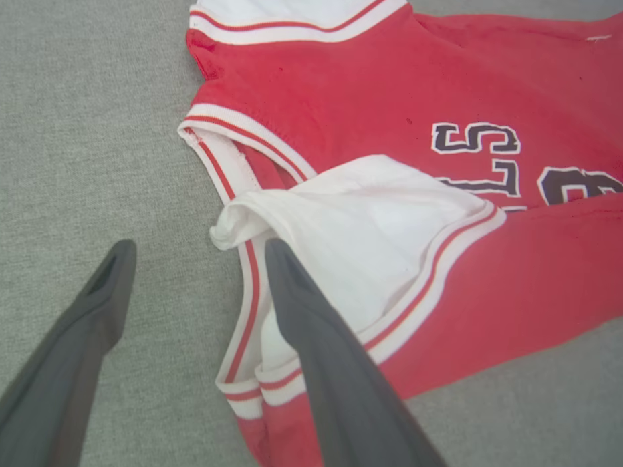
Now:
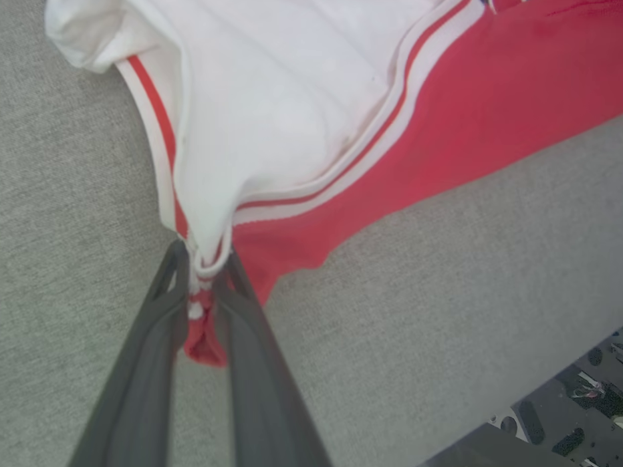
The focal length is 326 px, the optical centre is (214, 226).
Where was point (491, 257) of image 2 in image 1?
[526, 442]
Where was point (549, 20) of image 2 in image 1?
[578, 243]
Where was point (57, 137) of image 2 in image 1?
[181, 281]
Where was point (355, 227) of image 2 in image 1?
[414, 400]
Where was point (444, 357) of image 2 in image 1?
out of view
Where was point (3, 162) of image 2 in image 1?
[135, 293]
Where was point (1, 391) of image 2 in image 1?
out of view
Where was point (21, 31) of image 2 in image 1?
[167, 191]
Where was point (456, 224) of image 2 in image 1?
[497, 408]
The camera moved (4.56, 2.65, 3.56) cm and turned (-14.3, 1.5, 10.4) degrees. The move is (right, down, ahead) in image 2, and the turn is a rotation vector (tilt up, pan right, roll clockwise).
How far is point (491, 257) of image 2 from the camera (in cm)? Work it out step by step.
Match in image 1: (526, 442)
Lens distortion: too large to triangulate
Depth ≈ 15.8 cm
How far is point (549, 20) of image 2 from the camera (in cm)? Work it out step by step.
Match in image 1: (578, 243)
Lens distortion: too large to triangulate
Depth ≈ 15.0 cm
